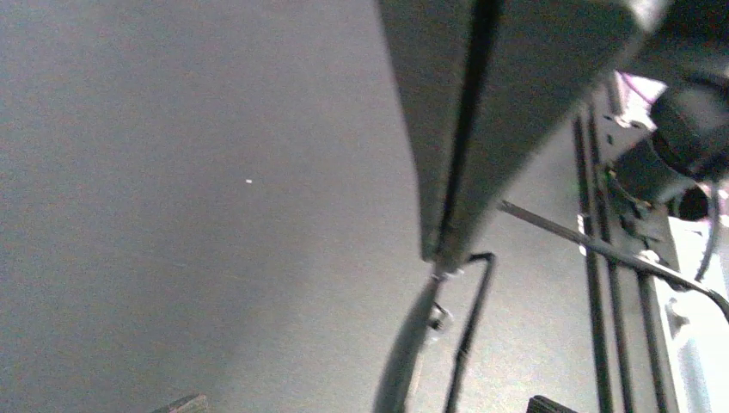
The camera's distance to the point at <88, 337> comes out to 26.0 cm.
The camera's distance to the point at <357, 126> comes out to 38.9 cm.
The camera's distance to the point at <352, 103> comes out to 40.3 cm.
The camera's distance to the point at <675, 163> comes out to 33.3 cm.
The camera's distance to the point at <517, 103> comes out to 6.1 cm.
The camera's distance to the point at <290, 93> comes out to 39.6 cm.
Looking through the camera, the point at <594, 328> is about 32.3 cm away.
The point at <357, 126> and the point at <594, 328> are 29.0 cm apart.
